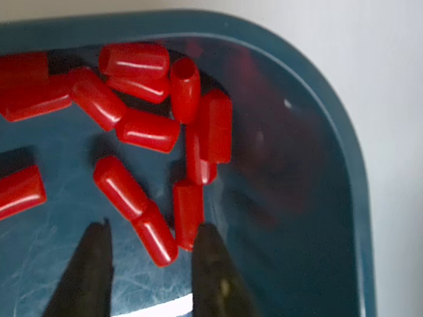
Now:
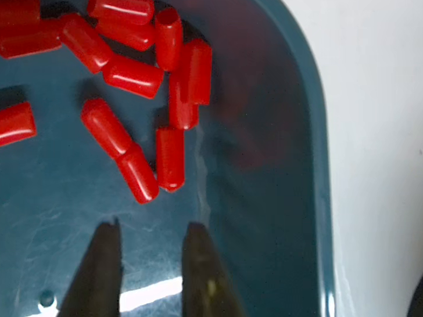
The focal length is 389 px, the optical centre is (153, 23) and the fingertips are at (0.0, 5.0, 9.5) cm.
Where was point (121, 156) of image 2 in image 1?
[137, 218]
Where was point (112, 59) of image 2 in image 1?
[125, 115]
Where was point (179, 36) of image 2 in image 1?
[196, 87]
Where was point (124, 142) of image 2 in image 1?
[140, 203]
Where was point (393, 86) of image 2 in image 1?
[414, 120]
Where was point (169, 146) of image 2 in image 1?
[187, 202]
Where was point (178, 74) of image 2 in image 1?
[195, 127]
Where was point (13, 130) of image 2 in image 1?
[21, 198]
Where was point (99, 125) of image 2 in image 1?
[114, 187]
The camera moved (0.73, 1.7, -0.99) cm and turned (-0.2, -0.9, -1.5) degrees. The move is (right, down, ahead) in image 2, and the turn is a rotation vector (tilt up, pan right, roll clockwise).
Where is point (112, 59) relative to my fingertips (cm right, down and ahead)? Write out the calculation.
Same point in image 1: (125, 115)
Lens distortion: small
Without the rotation = (125, 115) rotated by (0.2, 0.9, 1.5) degrees = (129, 113)
Shift in y = 113 - 59 = 54 px
Pixels from centre = 113 - 23 = 90 px
Depth = (focal length * move down - pixels from centre * move ahead) / shift = (389 * 1.7 - 90 * (-0.99)) / 54 = (661.3 - (-89.1)) / 54 = 750.4 / 54 = 13.9 cm
Right of the camera = (x - centre x) * depth / focal length = (112 - 153) * 13.9 / 389 = -1.5 cm
Down from the camera = (y - centre y) * depth / focal length = (59 - 23) * 13.9 / 389 = 1.3 cm
Offset = (right, down, depth) - fingertips = (-1.5, 1.3, 13.9) - (0.0, 5.0, 9.5) = (-1.5, -3.7, 4.4) cm
Between the fingers? no
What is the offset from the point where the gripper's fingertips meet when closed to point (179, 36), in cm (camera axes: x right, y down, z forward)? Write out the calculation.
Same point in image 1: (196, 87)
Lens distortion: small
Without the rotation = (196, 87) rotated by (0.2, 0.9, 1.5) degrees = (200, 87)
Shift in y = 87 - 36 = 51 px
Pixels from centre = 87 - 23 = 64 px
Depth = (focal length * move down - pixels from centre * move ahead) / shift = (389 * 1.7 - 64 * (-0.99)) / 51 = (661.3 - (-63.36)) / 51 = 724.66 / 51 = 14.2 cm
Right of the camera = (x - centre x) * depth / focal length = (179 - 153) * 14.2 / 389 = 0.9 cm
Down from the camera = (y - centre y) * depth / focal length = (36 - 23) * 14.2 / 389 = 0.5 cm
Offset = (right, down, depth) - fingertips = (0.9, 0.5, 14.2) - (0.0, 5.0, 9.5) = (0.9, -4.5, 4.7) cm
Between the fingers? no
